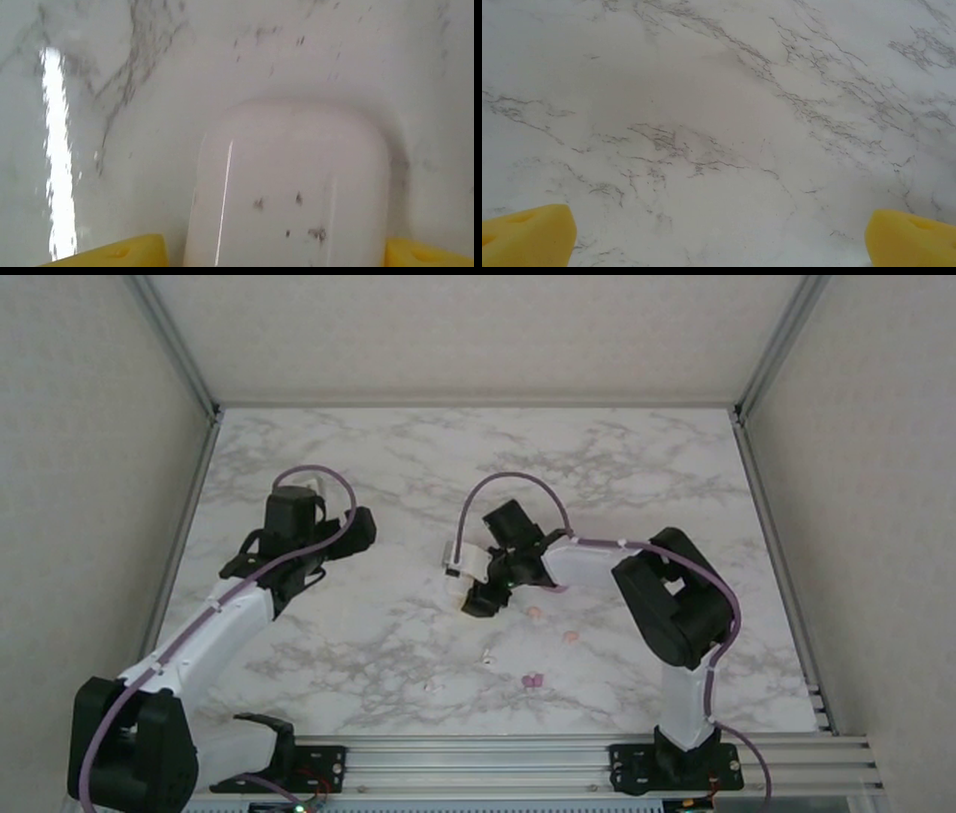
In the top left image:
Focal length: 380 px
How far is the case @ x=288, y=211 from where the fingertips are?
around 14 mm

